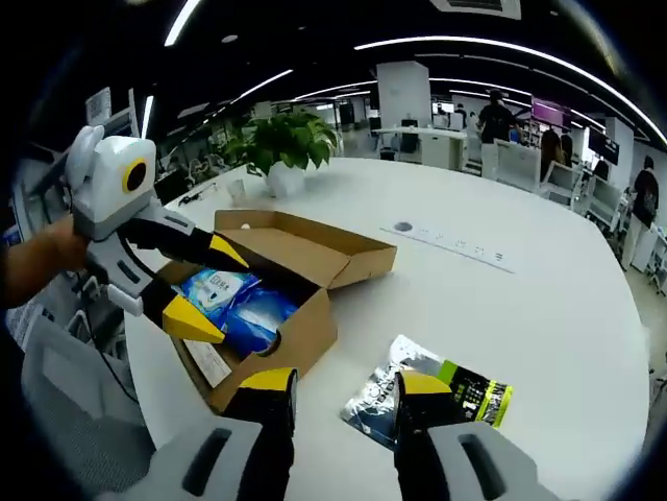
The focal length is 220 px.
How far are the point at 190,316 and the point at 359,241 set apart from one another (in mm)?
280

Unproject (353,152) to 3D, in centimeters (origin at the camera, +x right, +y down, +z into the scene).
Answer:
(23.7, -259.7, 449.3)

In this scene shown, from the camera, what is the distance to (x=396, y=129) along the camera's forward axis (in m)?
3.019

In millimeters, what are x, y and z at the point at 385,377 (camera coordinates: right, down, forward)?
(46, 119, 217)

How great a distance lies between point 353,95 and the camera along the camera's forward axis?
453.6cm

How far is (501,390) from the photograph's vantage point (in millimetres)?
171

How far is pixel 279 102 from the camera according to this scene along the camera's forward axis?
477.3 centimetres

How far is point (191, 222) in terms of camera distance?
17.8 centimetres

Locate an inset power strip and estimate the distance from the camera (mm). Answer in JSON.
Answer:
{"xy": [454, 244], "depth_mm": 390}

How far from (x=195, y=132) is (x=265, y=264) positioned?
6786 mm

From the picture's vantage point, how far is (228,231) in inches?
14.69

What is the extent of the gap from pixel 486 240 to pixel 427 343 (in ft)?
0.943

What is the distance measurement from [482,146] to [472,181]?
194.4cm

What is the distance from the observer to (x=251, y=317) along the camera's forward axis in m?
0.222

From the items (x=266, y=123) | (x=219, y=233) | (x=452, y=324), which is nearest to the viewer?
(x=452, y=324)

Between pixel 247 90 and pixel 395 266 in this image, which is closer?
pixel 395 266

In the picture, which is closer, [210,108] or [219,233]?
[219,233]

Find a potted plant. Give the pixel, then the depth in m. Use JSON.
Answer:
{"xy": [287, 146], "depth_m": 0.567}

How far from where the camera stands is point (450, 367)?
21.1 cm

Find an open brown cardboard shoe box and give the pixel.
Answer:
(313,251)
